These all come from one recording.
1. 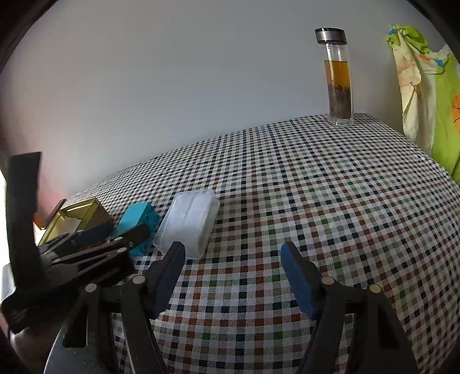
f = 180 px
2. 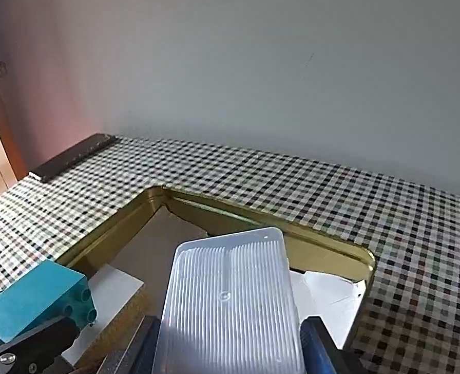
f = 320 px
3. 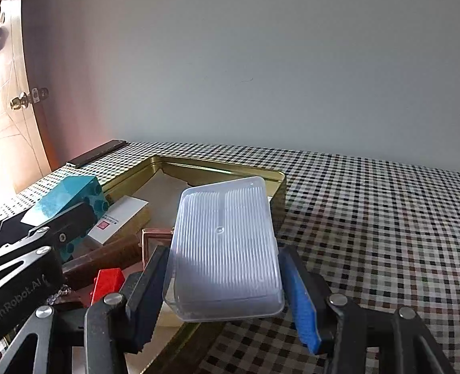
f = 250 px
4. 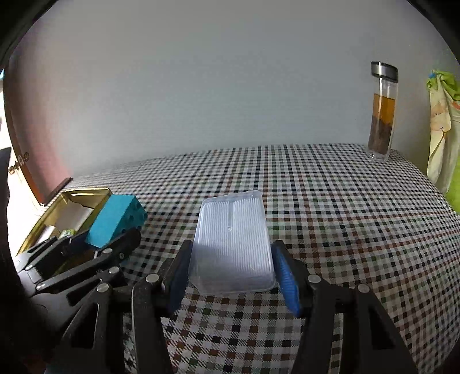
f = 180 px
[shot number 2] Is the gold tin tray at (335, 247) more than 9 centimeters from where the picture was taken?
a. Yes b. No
a
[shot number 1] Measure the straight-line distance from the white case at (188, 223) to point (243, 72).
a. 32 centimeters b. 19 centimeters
a
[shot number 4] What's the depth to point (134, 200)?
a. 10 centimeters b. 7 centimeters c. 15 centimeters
c
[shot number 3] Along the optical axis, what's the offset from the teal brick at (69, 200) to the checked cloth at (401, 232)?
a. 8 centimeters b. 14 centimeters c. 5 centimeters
a
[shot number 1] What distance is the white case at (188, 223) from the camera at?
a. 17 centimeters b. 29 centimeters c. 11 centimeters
a
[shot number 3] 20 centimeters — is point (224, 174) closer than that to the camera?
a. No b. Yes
a
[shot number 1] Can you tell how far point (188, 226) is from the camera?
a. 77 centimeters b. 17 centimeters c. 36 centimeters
b
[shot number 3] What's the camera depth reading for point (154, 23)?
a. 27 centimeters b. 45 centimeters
b
